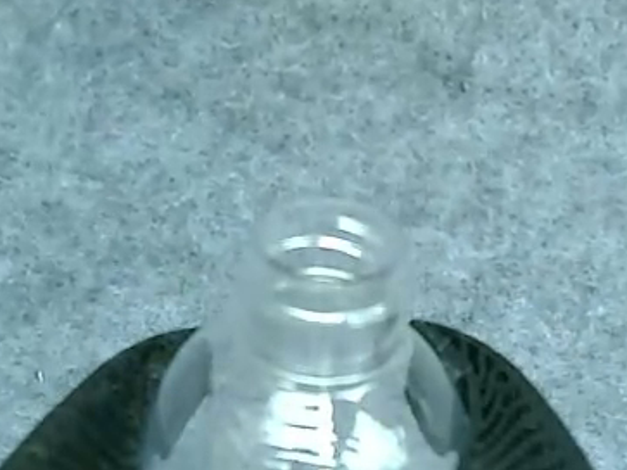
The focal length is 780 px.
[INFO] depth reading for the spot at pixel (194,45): 6.3 in
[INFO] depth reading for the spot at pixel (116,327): 7.0 in
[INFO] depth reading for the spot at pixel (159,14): 6.2 in
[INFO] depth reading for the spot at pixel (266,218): 6.7 in
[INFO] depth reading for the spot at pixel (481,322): 7.0 in
